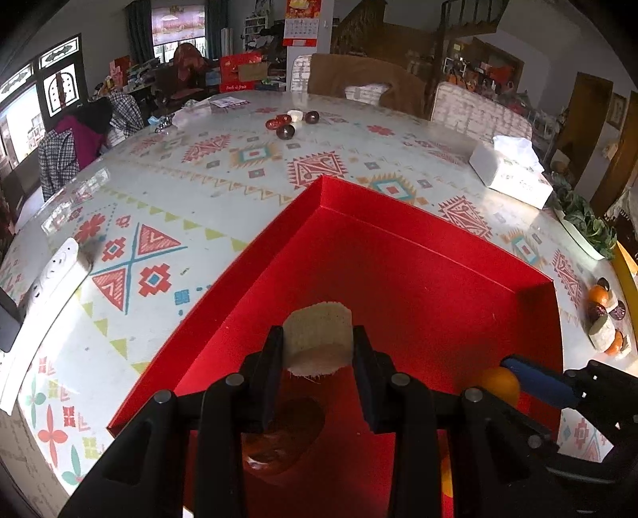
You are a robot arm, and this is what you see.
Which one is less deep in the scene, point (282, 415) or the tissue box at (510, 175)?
point (282, 415)

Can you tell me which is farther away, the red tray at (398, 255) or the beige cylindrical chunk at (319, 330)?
red tray

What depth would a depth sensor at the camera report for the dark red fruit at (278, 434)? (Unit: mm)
86

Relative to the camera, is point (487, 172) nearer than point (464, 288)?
No

